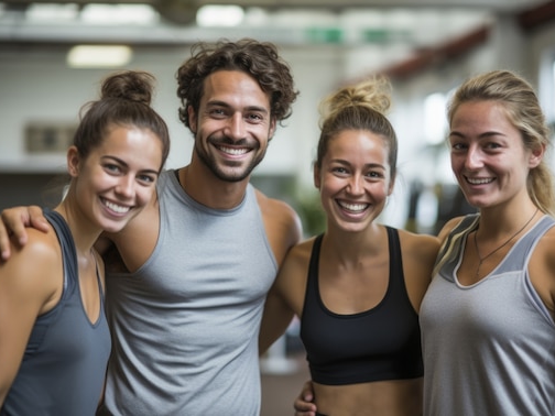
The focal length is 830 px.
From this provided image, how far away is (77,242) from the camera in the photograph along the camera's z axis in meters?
2.04

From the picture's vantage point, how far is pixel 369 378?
2458mm

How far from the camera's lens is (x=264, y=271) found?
103 inches

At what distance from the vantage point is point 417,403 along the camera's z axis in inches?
97.9

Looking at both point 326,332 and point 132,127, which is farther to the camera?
point 326,332

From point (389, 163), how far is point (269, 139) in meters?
0.38

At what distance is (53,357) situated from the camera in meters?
1.88

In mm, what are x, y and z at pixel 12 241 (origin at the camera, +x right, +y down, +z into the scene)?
(-590, 75, 1861)

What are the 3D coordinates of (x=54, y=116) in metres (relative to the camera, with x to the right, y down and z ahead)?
(-3.48, -1.43, 13.01)

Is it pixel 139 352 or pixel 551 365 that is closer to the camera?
pixel 551 365

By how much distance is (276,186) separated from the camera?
13.1 metres

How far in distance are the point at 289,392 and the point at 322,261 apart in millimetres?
4930

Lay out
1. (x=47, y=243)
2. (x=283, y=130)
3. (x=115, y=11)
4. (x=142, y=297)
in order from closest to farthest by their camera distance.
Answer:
1. (x=47, y=243)
2. (x=142, y=297)
3. (x=115, y=11)
4. (x=283, y=130)

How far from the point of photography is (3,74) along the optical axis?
1309 cm

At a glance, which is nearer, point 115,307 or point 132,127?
point 132,127

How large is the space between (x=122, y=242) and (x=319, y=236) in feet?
2.21

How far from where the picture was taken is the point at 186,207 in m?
2.54

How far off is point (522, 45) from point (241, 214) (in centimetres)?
767

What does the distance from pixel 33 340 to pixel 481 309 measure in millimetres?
1081

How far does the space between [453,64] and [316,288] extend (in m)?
9.27

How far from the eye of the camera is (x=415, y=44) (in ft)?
34.1

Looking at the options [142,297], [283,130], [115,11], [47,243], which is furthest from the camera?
[283,130]

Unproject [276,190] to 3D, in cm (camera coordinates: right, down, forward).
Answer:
(-1, -27, 1313)
